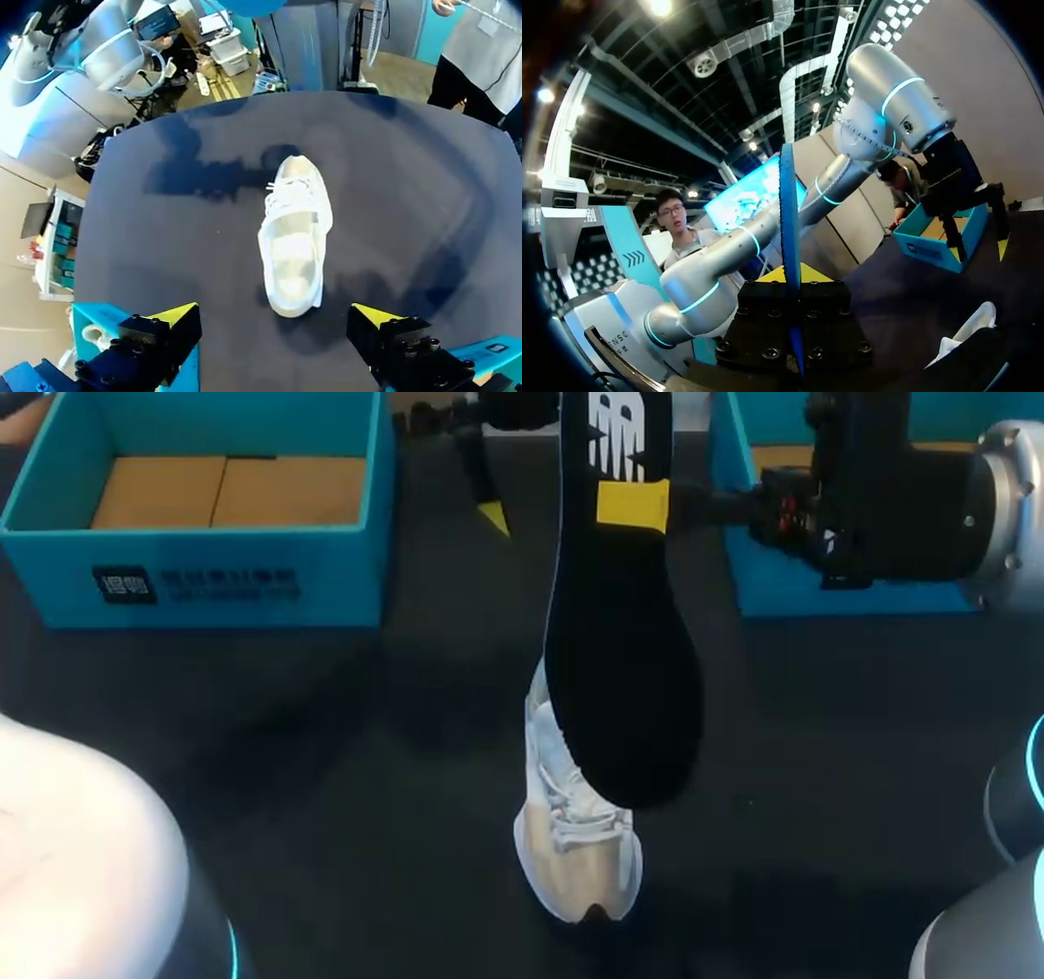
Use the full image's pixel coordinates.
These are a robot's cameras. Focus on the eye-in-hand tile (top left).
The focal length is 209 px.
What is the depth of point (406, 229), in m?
0.357
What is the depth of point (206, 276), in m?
0.414
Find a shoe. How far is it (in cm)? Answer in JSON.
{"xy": [292, 242], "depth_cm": 29.8}
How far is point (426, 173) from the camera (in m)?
0.372
